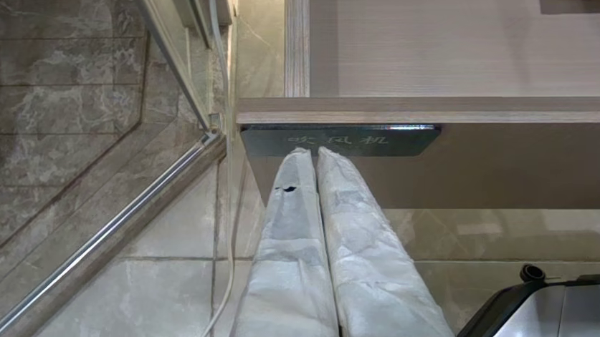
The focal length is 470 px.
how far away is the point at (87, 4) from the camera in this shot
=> approx. 659 mm
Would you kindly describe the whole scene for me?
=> Two gripper fingers wrapped in pale, wrinkled material point towards a dark plate with Chinese characters on the edge of a light wood-toned piece of furniture. A shiny metal strip and a pale cable run along the left side. A dark and silvery object is partly visible at the lower right.
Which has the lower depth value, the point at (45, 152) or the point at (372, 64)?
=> the point at (372, 64)
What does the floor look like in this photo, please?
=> The floor is covered with glossy, marble-patterned tiles in beige and grey-brown tones.
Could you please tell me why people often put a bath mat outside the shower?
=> It soaks up water from wet feet and helps prevent slipping.
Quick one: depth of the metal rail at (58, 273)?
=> approx. 540 mm
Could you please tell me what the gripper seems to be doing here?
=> Possibly reaching for a drawer or cabinet
